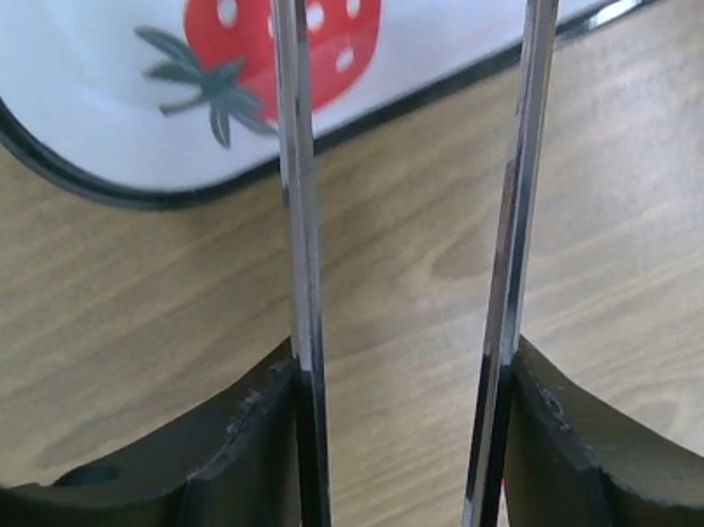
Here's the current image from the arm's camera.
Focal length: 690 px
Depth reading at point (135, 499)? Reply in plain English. Depth: 6.2 cm.
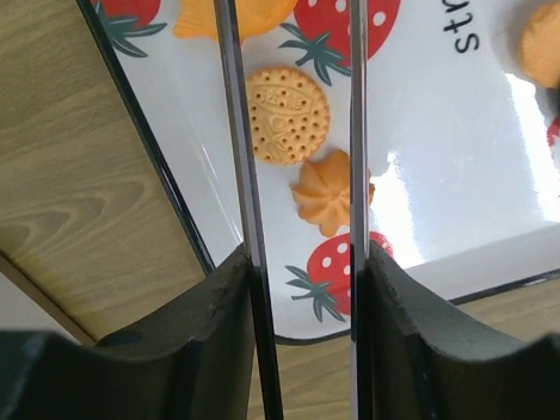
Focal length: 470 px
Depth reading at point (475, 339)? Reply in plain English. Depth: 7.2 cm.
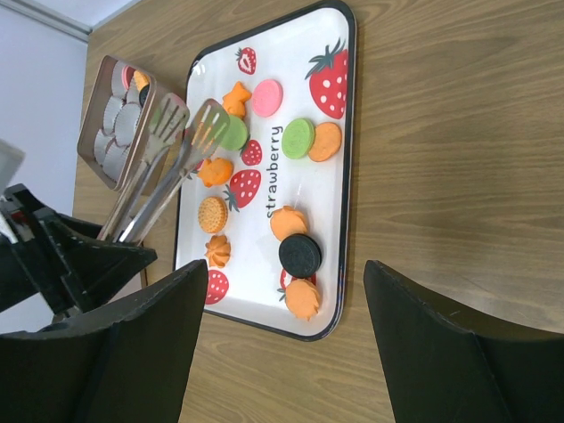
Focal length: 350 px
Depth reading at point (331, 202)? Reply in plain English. Depth: 35.5 cm.
